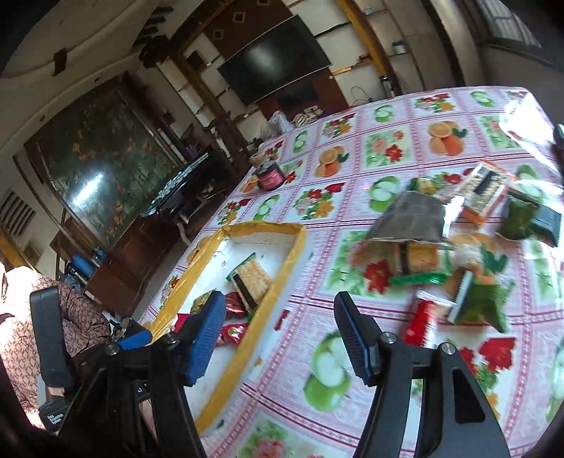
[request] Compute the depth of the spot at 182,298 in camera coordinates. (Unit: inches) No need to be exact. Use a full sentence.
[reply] Measured from the camera, the spot at 182,298 is 13 in away.
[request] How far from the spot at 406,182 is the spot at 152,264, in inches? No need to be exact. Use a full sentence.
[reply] The segment joining the spot at 152,264 and the spot at 406,182 has a length of 121 in.
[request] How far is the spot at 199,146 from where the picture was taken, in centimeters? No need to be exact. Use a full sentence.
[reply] The spot at 199,146 lies at roughly 318 cm from the camera.
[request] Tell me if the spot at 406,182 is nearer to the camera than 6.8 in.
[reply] No
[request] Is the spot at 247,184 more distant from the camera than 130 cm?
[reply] No
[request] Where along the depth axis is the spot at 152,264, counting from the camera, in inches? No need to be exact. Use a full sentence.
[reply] The camera is separated from the spot at 152,264 by 103 in.
